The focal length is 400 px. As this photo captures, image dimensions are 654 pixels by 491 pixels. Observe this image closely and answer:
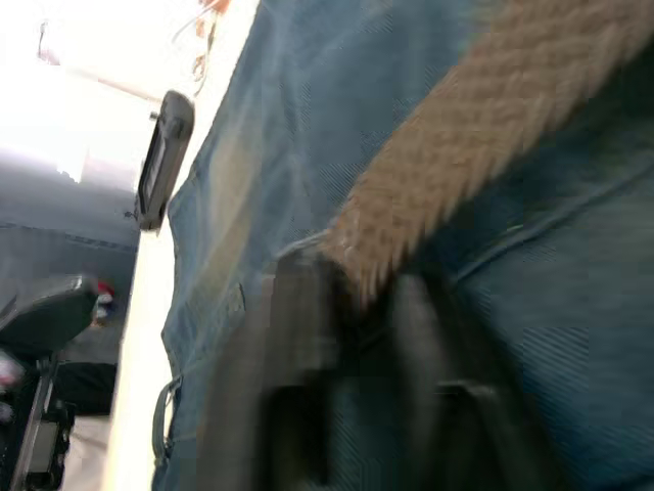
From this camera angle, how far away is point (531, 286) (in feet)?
0.241

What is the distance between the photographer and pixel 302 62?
0.562 ft

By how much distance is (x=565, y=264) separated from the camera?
71mm

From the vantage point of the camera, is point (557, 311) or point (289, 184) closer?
point (557, 311)

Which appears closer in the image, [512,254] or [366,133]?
[512,254]

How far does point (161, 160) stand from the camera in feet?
1.838

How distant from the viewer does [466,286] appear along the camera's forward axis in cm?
7.9

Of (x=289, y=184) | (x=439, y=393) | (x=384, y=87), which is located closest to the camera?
(x=439, y=393)

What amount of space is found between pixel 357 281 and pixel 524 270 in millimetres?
31

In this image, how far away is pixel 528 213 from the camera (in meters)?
0.074

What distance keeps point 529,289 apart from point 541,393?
0.018 metres

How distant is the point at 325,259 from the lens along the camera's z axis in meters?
0.074

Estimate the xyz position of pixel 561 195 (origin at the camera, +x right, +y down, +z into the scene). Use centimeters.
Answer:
(4.2, -0.8, 7.2)

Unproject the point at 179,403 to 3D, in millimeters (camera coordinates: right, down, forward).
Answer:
(-89, 98, 242)

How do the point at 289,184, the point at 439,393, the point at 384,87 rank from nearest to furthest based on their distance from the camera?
the point at 439,393, the point at 384,87, the point at 289,184

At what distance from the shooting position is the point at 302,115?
158 mm

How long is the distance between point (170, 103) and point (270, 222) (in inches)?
18.61

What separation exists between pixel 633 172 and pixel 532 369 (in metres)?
0.037

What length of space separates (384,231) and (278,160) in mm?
108

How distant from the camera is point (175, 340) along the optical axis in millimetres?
281

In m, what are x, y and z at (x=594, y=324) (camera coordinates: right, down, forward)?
(0.044, 0.014, 0.065)

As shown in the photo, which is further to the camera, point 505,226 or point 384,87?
point 384,87
